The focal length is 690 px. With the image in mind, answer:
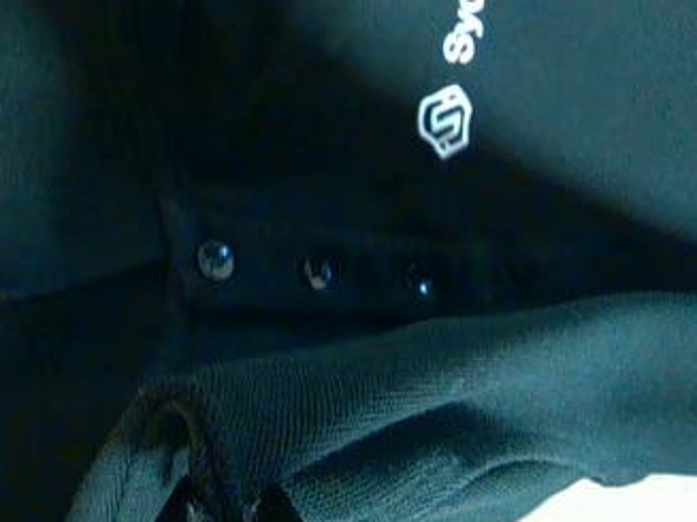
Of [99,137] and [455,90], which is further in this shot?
[455,90]

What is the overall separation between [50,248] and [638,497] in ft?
1.040

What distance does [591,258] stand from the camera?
0.291 meters

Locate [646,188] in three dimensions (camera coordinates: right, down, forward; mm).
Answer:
(116, -29, 297)

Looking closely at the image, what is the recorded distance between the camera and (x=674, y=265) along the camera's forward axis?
1.035 ft

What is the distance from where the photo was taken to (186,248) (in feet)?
0.637

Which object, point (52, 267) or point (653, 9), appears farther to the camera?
point (653, 9)

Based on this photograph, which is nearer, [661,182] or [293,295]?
[293,295]

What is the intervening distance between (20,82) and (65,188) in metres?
0.029

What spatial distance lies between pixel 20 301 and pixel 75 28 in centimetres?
7.4

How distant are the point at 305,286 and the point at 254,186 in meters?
0.035

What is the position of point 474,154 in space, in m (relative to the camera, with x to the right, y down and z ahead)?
(0.042, -0.037, 0.251)

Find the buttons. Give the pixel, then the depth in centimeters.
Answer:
[314,273], 21.8 centimeters

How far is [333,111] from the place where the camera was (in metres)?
0.219

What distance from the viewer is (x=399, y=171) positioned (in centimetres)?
23.8

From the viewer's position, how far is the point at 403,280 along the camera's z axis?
237 millimetres

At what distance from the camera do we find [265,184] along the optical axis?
0.213 metres

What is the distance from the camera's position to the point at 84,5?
16.3cm
